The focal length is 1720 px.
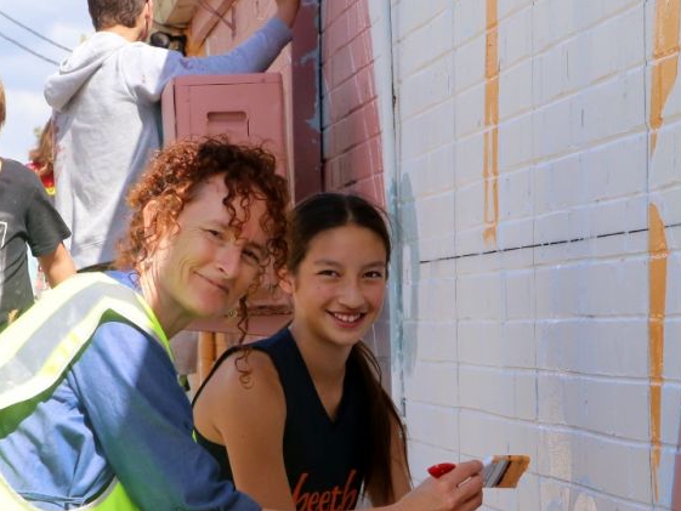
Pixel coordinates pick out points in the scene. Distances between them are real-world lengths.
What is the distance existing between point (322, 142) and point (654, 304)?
11.3 ft

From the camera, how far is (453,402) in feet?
15.3

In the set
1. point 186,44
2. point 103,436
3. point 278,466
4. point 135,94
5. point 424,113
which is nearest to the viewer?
point 103,436

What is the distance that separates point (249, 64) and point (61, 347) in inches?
132

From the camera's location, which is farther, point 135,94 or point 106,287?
point 135,94

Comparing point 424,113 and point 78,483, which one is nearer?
point 78,483

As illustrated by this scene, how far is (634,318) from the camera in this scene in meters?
3.30

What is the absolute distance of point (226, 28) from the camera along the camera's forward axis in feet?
33.0

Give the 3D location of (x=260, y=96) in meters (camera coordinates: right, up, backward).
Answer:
(-0.29, 0.57, -6.26)

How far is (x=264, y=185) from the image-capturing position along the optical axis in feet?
11.2

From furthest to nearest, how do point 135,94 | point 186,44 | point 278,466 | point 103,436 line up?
point 186,44, point 135,94, point 278,466, point 103,436

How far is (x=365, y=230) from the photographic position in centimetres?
419

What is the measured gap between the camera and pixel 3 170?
6.20m

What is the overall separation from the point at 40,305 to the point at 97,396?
9.6 inches

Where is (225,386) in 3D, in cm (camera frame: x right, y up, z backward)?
(-26, -30, -390)

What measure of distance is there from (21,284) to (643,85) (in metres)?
3.48

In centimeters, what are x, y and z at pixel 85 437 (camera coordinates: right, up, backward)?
(-45, -32, -306)

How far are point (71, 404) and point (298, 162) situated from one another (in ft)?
11.7

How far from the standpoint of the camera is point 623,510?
3.38 m

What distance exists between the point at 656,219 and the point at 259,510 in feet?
2.99

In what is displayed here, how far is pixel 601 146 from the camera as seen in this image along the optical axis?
3.47 m

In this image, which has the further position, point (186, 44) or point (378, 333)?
point (186, 44)

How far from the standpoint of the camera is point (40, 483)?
9.99ft
